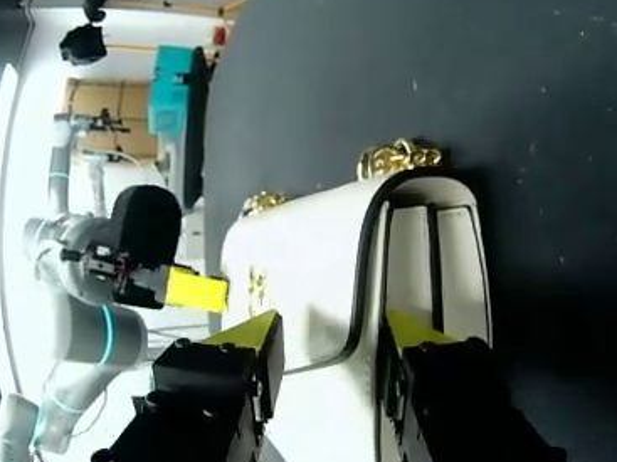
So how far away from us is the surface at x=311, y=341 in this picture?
Looks like 12.3 cm.
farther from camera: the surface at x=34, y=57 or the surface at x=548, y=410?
The surface at x=34, y=57 is the farther one.
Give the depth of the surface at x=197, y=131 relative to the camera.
The surface at x=197, y=131 sits about 134.9 cm away.
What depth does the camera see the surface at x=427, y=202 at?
Close to 11.7 cm.
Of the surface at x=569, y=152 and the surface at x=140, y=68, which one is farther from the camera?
That would be the surface at x=140, y=68.
